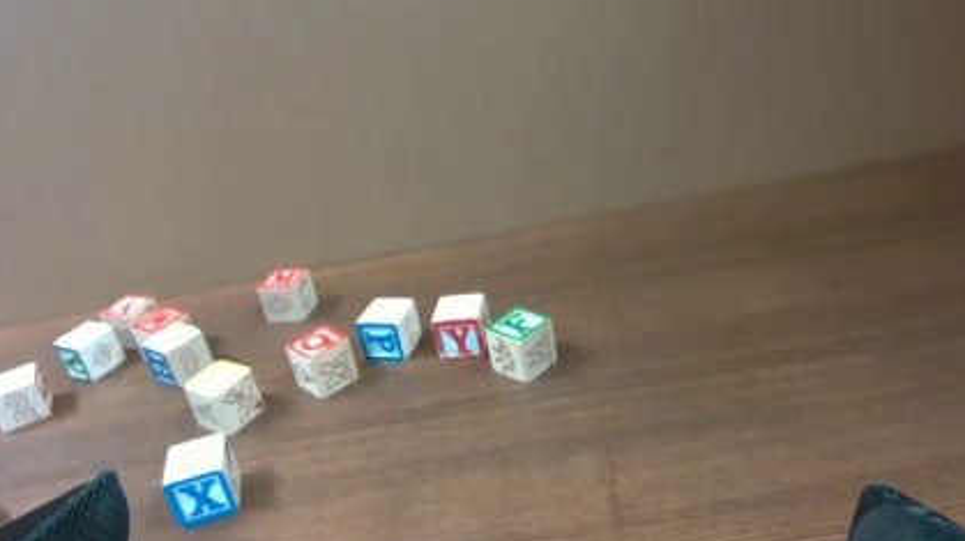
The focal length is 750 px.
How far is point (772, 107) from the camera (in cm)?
60.8
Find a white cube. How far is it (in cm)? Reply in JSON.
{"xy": [17, 394], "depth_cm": 47.9}
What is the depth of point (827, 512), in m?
0.317
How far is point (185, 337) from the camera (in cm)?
49.8
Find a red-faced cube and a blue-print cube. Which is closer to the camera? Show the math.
Red-faced cube: pixel (461, 314), depth ≈ 46.3 cm
Blue-print cube: pixel (201, 470), depth ≈ 36.5 cm
Compare the depths: 36.5 < 46.3
Closer: blue-print cube
